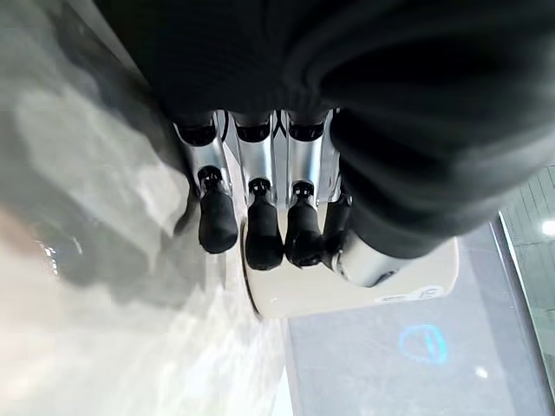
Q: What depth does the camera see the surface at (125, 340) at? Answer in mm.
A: 71
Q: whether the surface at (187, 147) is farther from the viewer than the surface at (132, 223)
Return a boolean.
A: true
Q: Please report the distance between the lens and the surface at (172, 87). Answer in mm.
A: 67
